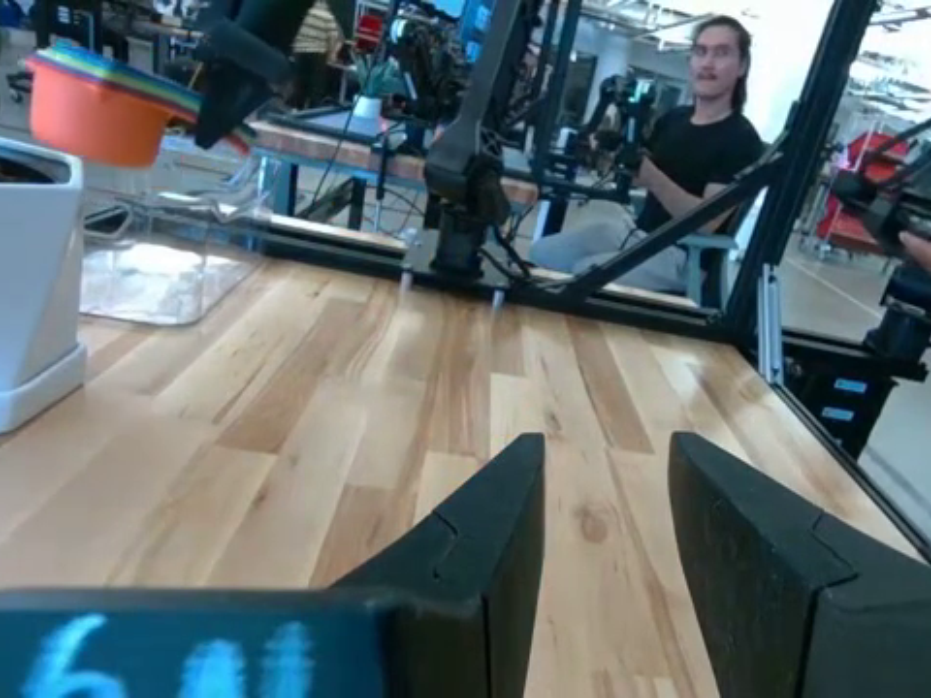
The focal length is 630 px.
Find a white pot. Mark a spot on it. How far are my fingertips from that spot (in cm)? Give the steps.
Where the fingertips would meet: at (615, 464), depth: about 11.0 cm
White pot: at (6, 241), depth: about 31.0 cm
Ahead = object depth - fingertip depth = 31.0 - 11.0 = 20.0 cm
Right of the fingertips: about -28.4 cm
Down from the fingertips: about -7.5 cm
Straight-line distance = sqrt(ahead^2 + right^2 + down^2) = sqrt(20.0^2 + (-28.4)^2 + (-7.5)^2) = 35.5 cm
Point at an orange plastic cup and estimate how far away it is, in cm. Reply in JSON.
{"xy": [101, 125], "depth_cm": 43.0}
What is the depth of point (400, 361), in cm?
54.3
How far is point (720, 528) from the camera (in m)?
0.08
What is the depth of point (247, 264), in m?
0.66
